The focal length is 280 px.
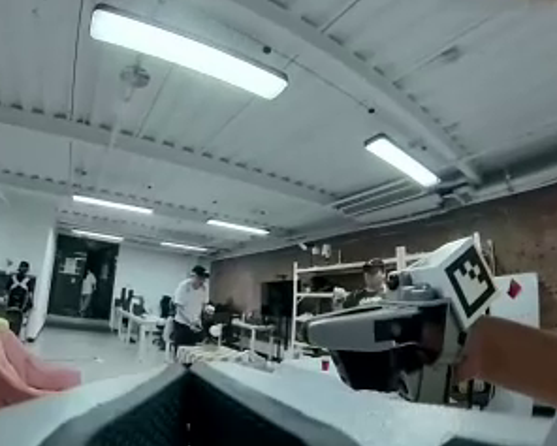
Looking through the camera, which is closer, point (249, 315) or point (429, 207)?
point (429, 207)

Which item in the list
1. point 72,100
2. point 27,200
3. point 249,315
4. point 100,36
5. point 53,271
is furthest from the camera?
point 249,315

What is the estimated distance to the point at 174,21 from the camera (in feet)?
5.00

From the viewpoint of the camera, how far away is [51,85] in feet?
5.90

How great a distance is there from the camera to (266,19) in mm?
1413

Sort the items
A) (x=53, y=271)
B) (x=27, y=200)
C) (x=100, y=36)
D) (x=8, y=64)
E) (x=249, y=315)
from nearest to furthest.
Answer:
(x=100, y=36), (x=8, y=64), (x=27, y=200), (x=53, y=271), (x=249, y=315)

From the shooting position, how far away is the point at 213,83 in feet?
7.05

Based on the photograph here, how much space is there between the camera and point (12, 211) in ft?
11.09

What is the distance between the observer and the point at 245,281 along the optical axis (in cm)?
554.3

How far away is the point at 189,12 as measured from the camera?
4.841 feet

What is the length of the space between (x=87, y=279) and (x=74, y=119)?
3187 mm

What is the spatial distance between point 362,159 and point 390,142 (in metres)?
1.07

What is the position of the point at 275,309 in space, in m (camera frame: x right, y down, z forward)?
(-0.009, 1.647, 5.418)

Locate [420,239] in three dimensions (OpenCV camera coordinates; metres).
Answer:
(2.137, 0.244, 4.347)

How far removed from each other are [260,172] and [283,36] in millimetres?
2296

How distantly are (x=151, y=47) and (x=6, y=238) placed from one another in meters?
4.46

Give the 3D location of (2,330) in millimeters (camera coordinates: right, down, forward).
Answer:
(-1844, 790, 1278)

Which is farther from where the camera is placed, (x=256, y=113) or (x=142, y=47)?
(x=256, y=113)

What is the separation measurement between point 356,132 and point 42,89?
10.113 feet

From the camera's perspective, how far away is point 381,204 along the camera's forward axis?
4.34 m

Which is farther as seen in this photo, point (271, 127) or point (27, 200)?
point (27, 200)

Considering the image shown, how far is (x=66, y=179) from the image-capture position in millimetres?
3618

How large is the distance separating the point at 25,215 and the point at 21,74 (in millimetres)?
3107
